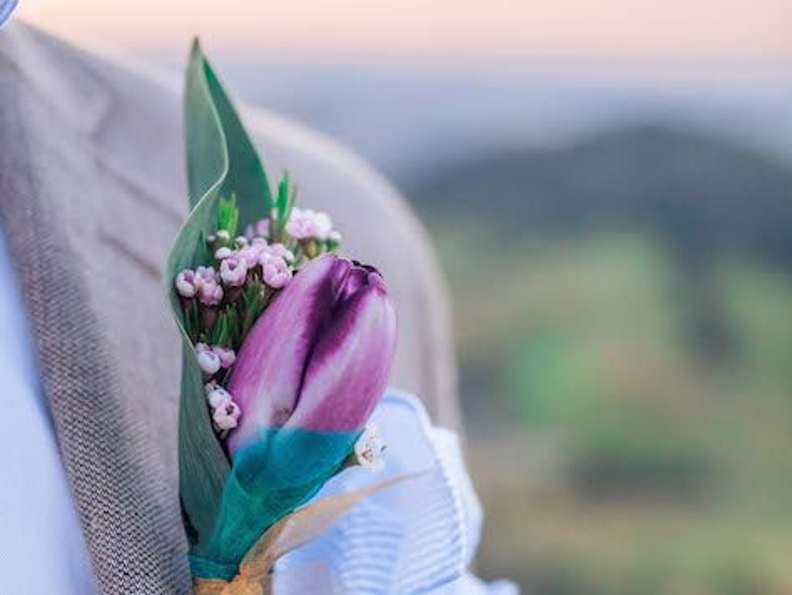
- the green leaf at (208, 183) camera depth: 15.0 inches
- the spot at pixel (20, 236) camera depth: 16.0 inches
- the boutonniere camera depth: 13.7 inches
